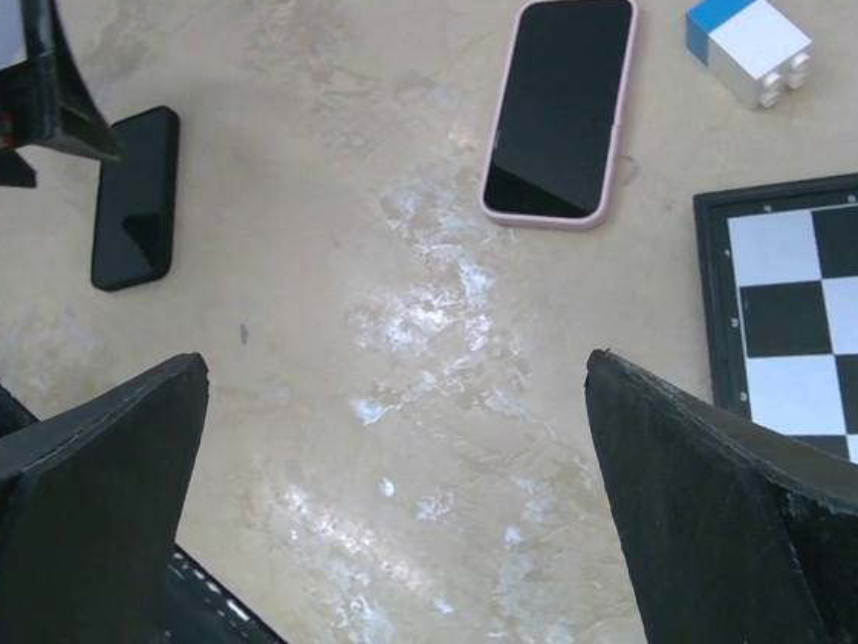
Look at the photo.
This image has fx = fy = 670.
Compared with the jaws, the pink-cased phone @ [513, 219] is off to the right.
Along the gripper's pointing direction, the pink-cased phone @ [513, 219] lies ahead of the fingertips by 215 mm.
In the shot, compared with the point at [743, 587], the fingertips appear higher.
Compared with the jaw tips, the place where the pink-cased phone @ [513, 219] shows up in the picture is higher.
